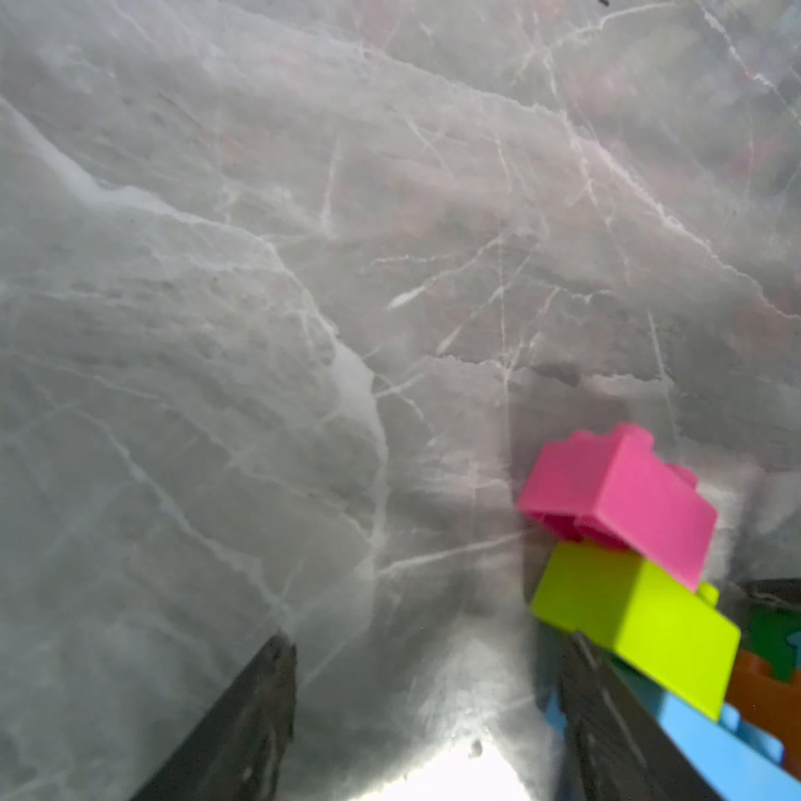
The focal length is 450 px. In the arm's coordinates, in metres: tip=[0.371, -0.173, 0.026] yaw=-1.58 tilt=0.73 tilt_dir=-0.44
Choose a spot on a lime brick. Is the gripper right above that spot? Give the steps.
Lime brick: pixel (641, 617)
Going straight down, the gripper lands at: (418, 639)
Offset right in the image ≈ 0.037 m
Offset up in the image ≈ 0.009 m
Image right, in the arm's axes = (cos(yaw), sin(yaw)) = (cos(-1.58), sin(-1.58)) = (-0.009, -1.000)
Image up, in the arm's axes = (-sin(yaw), cos(yaw)) = (1.000, -0.009)
Move = offset right × image right + offset up × image up = 0.037 × (-0.009, -1.000) + 0.009 × (1.000, -0.009) = (0.009, -0.037) m
Goal = tip + move = (0.371, -0.173) + (0.009, -0.037) = (0.380, -0.210) m
Distance to move = √(0.009² + (-0.037)²) = 0.038 m
Lined up (within 0.02 m)? 0.038 ≥ 0.02, so no
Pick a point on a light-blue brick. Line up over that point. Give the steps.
Light-blue brick: pixel (711, 750)
Going straight down, the gripper lands at: (418, 639)
Offset right in the image ≈ 0.026 m
Offset up in the image ≈ -0.002 m
Image right, in the arm's axes = (cos(yaw), sin(yaw)) = (cos(-1.58), sin(-1.58)) = (-0.009, -1.000)
Image up, in the arm's axes = (-sin(yaw), cos(yaw)) = (1.000, -0.009)
Move = offset right × image right + offset up × image up = 0.026 × (-0.009, -1.000) + (-0.002) × (1.000, -0.009) = (-0.002, -0.026) m
Goal = tip + move = (0.371, -0.173) + (-0.002, -0.026) = (0.369, -0.199) m
Distance to move = √((-0.002)² + (-0.026)²) = 0.026 m
Lined up already (within 0.02 m)? 0.026 ≥ 0.02, so no
